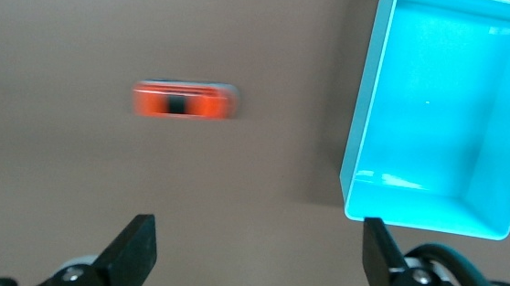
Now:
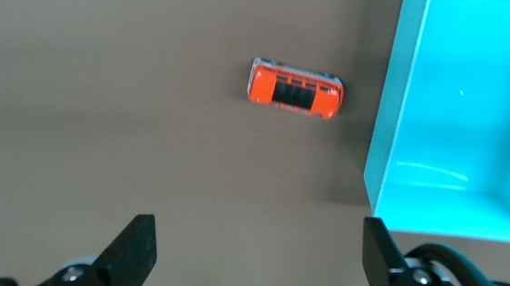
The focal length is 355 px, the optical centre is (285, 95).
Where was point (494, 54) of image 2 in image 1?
[453, 71]
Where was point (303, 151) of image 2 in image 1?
[285, 155]
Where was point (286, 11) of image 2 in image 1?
[272, 29]
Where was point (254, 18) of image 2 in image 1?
[244, 34]
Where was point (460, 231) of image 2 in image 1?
[424, 227]
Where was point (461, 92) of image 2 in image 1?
[425, 104]
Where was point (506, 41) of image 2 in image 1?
[463, 60]
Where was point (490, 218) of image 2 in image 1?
[452, 218]
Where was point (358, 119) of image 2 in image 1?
[335, 127]
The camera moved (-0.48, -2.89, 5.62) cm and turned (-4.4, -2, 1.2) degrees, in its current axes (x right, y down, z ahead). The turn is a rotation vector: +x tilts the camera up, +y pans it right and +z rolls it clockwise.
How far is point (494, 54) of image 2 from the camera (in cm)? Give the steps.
Match in image 1: (453, 71)
Lens distortion: small
Without the rotation = (453, 71) rotated by (4.4, 2, -1.2) degrees = (469, 39)
Disparity in x = 469 - 494 = -25 px
Pixels from centre = 469 - 285 = 184 px
Depth = (focal length * move right - pixels from centre * move ahead) / disparity = (355 * (-0.48) - 184 * 5.62) / (-25) = (-170.4 - 1034.08) / (-25) = -1204.48 / (-25) = 48.2 cm
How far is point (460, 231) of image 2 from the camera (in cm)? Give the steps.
Match in image 1: (424, 227)
Lens distortion: small
Without the rotation = (424, 227) rotated by (4.4, 2, -1.2) degrees = (437, 195)
Disparity in y = 195 - 231 = -36 px
Pixels from centre = 195 - 95 = 100 px
Depth = (focal length * move down - pixels from centre * move ahead) / disparity = (355 * (-2.89) - 100 * 5.62) / (-36) = (-1025.95 - 562) / (-36) = -1587.95 / (-36) = 44.1 cm
